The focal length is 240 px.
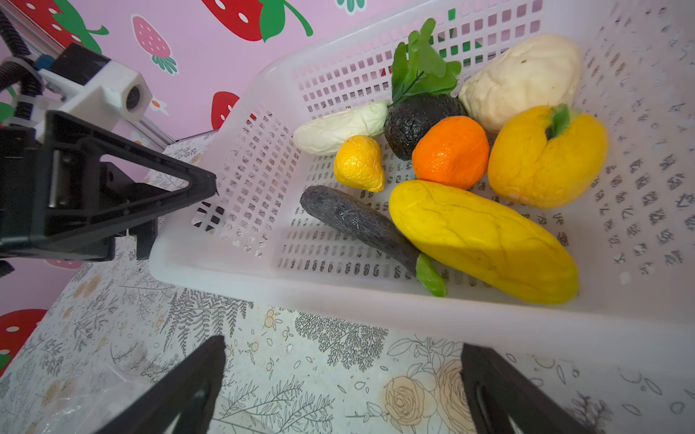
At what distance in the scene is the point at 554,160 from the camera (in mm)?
146

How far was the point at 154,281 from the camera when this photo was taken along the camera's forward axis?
36.8cm

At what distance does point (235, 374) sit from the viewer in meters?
0.234

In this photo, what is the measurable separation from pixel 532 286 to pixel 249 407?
0.773 ft

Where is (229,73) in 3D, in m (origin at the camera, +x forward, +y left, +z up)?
(0.472, 0.221, 0.249)

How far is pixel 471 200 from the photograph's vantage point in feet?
0.537

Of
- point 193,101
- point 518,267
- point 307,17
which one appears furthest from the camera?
point 193,101

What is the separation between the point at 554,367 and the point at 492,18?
26.1 cm

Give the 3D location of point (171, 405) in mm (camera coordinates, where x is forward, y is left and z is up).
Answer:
(67, 47, -50)

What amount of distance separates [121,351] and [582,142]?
51.5 centimetres

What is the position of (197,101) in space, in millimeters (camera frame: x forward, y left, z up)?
(554, 334, 234)

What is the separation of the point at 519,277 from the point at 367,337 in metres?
0.119

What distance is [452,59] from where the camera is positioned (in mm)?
244

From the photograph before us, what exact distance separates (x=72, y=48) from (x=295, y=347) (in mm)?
277

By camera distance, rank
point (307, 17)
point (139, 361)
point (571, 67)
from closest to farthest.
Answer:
1. point (571, 67)
2. point (139, 361)
3. point (307, 17)

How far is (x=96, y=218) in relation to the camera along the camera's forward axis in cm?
13.0

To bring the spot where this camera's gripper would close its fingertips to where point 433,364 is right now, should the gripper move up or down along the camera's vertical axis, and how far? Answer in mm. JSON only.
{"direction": "down", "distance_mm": 51}

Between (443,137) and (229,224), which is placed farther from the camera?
(229,224)

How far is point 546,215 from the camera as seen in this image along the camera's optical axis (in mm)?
181

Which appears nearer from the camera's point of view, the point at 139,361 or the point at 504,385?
the point at 504,385

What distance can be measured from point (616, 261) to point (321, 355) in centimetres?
20.9

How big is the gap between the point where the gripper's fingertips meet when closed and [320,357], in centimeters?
13.3

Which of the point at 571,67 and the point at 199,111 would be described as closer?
the point at 571,67

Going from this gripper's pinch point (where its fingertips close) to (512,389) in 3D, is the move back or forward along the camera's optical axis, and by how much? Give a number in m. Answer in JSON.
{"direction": "back", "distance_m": 0.027}

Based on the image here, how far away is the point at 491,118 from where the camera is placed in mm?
195

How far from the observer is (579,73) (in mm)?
172

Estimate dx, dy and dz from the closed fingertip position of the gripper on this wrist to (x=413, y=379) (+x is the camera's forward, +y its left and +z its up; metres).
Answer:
(0.078, -0.050, -0.062)
